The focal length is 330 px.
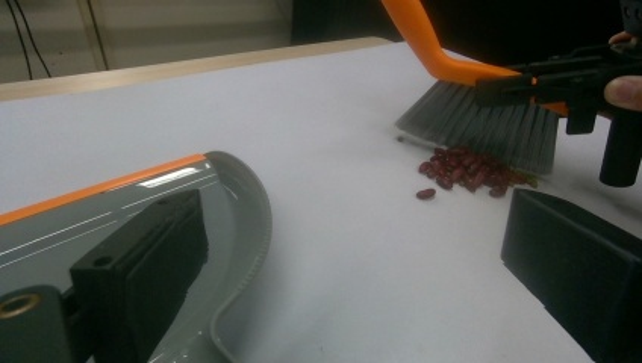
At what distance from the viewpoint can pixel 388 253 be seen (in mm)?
208

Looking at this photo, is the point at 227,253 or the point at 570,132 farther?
the point at 570,132

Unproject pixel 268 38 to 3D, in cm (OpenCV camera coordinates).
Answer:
(-26.1, -71.2, 162.6)

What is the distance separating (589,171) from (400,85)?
232 mm

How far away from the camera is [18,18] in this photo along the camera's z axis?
1.000 meters

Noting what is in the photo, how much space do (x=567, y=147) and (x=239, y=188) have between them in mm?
358

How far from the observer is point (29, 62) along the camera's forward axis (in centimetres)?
105.8

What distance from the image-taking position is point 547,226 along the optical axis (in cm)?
7.4

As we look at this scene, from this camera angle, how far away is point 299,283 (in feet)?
0.599

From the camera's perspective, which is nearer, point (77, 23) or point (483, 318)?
point (483, 318)

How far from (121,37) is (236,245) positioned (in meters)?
1.397

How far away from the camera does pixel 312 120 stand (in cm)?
33.4

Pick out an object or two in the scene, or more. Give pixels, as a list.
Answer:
- grey bristles (486,127)

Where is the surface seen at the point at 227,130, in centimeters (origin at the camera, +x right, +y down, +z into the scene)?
(-8.5, -4.6, 29.8)

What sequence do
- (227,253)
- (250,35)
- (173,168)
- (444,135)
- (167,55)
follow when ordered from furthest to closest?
1. (250,35)
2. (167,55)
3. (444,135)
4. (173,168)
5. (227,253)

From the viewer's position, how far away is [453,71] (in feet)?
0.893

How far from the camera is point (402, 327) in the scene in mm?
170

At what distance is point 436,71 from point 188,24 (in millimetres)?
1394
